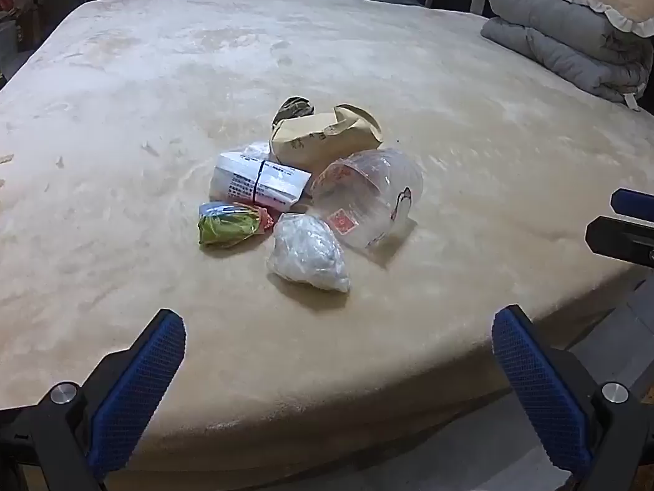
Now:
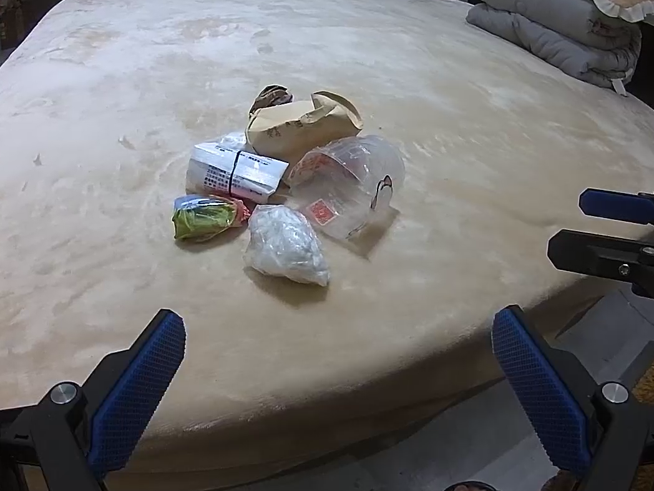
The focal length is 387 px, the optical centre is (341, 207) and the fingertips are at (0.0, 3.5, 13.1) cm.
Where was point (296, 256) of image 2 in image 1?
[319, 263]
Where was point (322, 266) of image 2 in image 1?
[343, 273]
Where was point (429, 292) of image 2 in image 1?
[443, 301]
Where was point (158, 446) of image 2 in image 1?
[176, 445]
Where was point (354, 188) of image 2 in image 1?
[374, 200]
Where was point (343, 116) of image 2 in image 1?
[365, 129]
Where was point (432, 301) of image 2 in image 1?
[446, 310]
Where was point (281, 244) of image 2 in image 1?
[306, 251]
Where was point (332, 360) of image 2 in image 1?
[350, 365]
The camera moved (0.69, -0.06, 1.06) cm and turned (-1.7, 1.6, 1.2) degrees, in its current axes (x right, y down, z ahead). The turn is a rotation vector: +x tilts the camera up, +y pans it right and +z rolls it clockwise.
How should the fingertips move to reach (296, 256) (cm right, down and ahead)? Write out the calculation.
Match in image 1: (319, 263)
Lens distortion: too large to triangulate
Depth by eye ≈ 23.1 cm
Right of the camera = (x - centre x) · depth / focal length = (296 - 341) · 23.1 / 387 = -2.7 cm
Down from the camera = (y - centre y) · depth / focal length = (256 - 207) · 23.1 / 387 = 2.9 cm
From the fingertips = (right, down, depth) - fingertips = (-2.7, 2.9, 23.1) - (0.0, 3.5, 13.1) = (-2.7, -0.6, 10.0) cm
Between the fingers? no
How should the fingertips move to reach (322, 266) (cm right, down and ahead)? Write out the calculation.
Match in image 1: (343, 273)
Lens distortion: too large to triangulate
Depth by eye ≈ 24.6 cm
Right of the camera = (x - centre x) · depth / focal length = (322 - 341) · 24.6 / 387 = -1.2 cm
Down from the camera = (y - centre y) · depth / focal length = (266 - 207) · 24.6 / 387 = 3.8 cm
From the fingertips = (right, down, depth) - fingertips = (-1.2, 3.8, 24.6) - (0.0, 3.5, 13.1) = (-1.2, 0.3, 11.5) cm
Between the fingers? no
